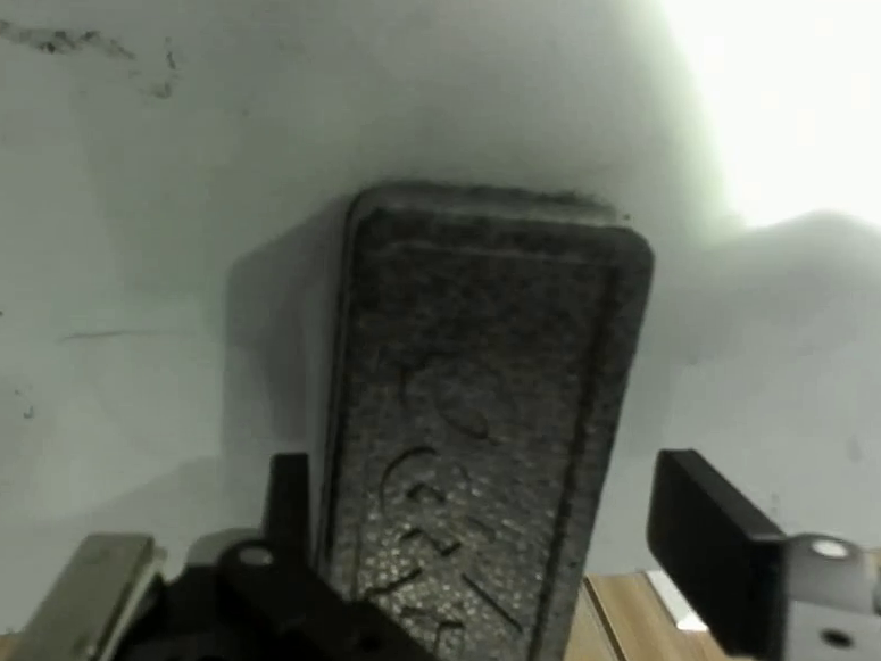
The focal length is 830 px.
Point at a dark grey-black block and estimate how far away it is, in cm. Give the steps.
Position in the image: (496, 277)
Edge pixels: (331, 411), (610, 446)
Apparent size = sqrt((610 - 331)^2 + (446 - 411)^2) = 281 px
Physical size ≈ 5.4 cm
Distance from the camera = focal length * physical size / apparent size = 830 * 5.4 / 281 = 16.0 cm
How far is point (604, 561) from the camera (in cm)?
18.8
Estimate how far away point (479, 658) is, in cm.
17.4
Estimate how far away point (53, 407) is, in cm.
19.0
